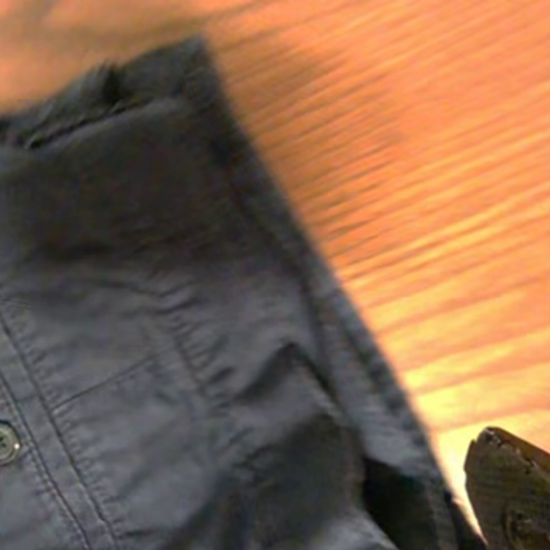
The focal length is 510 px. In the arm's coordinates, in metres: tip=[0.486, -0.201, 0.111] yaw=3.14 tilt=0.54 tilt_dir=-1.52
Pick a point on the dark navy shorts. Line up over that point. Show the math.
Dark navy shorts: at (90, 310)
Going straight down, the gripper lands at: (239, 383)
Gap right in the image ≈ -0.063 m
Gap up in the image ≈ 0.029 m
Image right, in the arm's axes = (cos(yaw), sin(yaw)) = (cos(3.14), sin(3.14)) = (-1.000, 0.002)
Image up, in the arm's axes = (-sin(yaw), cos(yaw)) = (-0.002, -1.000)
Move = gap right × image right + gap up × image up = -0.063 × (-1.000, 0.002) + 0.029 × (-0.002, -1.000) = (0.063, -0.029) m
Goal = tip + move = (0.486, -0.201) + (0.063, -0.029) = (0.549, -0.230) m
Length of the move = √(0.063² + (-0.029)²) = 0.069 m
Lined up before moving (within 0.02 m)? 0.069 ≥ 0.02, so no
